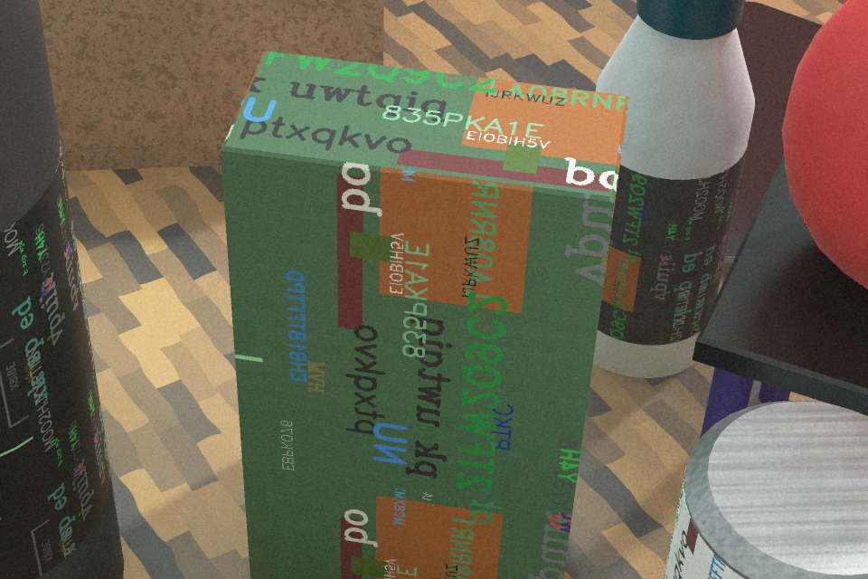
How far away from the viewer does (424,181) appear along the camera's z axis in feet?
1.160

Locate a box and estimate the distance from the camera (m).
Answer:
(414, 315), 0.381 m

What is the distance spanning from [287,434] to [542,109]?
108mm

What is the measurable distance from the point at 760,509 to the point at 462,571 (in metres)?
0.137

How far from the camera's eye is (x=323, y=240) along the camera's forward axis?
0.370m

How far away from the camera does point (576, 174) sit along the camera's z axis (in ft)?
1.162

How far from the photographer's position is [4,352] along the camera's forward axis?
0.367 m

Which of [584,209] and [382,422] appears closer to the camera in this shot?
[584,209]

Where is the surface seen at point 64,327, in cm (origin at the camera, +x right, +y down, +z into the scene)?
(-8.6, 0.9, 38.4)

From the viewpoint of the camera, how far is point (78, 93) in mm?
581

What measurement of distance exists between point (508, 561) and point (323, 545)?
0.165 ft

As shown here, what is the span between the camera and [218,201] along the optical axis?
23.36 inches

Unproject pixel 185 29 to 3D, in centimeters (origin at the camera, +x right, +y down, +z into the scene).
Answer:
(-8.6, -9.0, 56.8)

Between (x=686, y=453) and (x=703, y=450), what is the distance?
180mm

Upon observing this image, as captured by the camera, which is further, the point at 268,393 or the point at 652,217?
the point at 652,217

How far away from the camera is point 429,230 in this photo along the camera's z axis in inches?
14.27

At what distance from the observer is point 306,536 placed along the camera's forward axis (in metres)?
0.442

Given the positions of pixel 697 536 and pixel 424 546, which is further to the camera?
pixel 424 546
